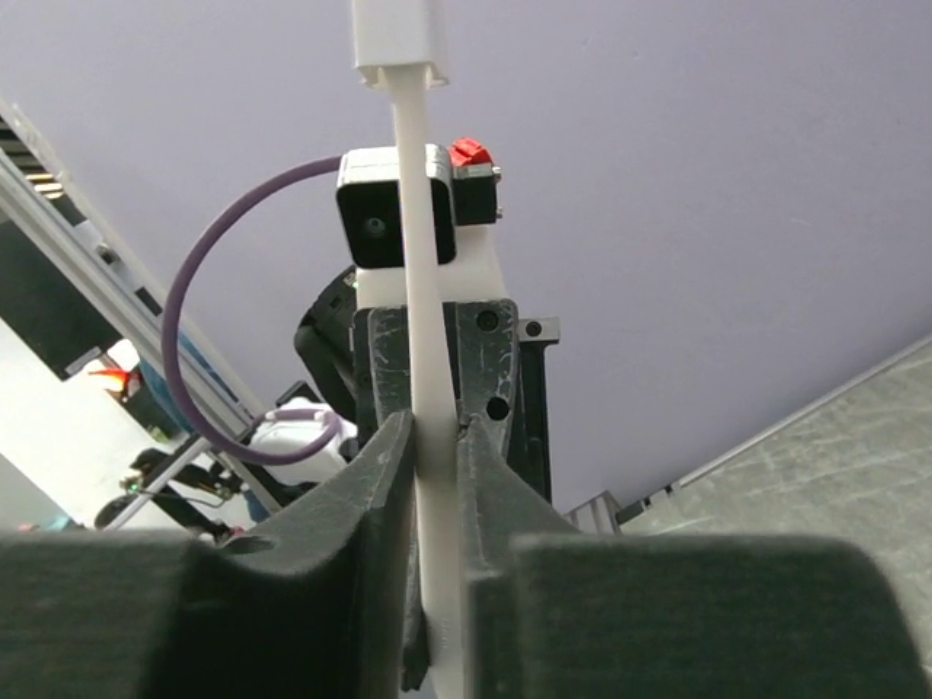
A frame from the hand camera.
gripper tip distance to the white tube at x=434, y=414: 1 cm
